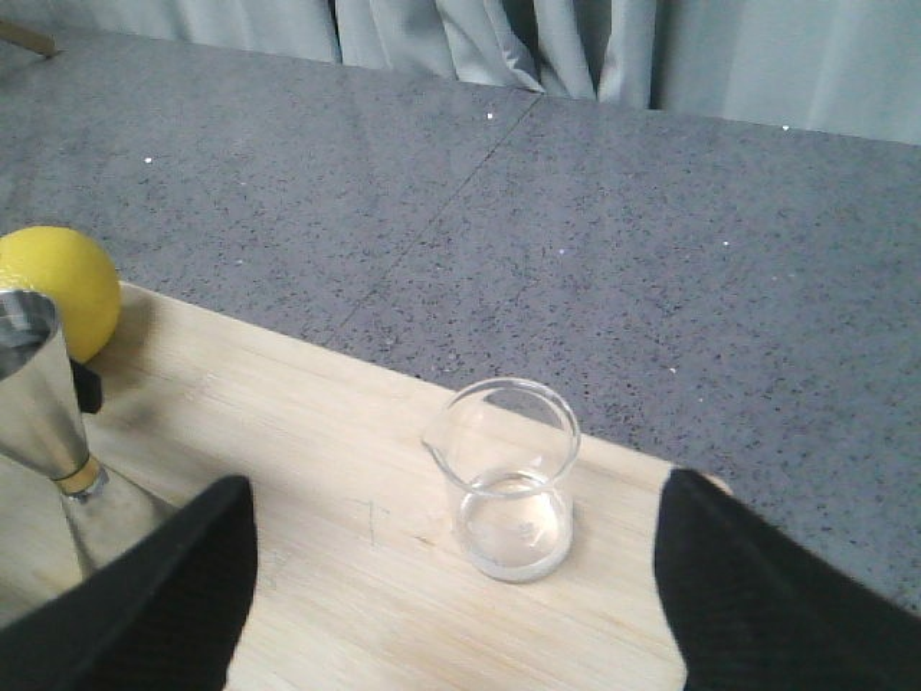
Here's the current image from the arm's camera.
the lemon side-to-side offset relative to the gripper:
Left by 18.9 cm
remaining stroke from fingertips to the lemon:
22.4 cm
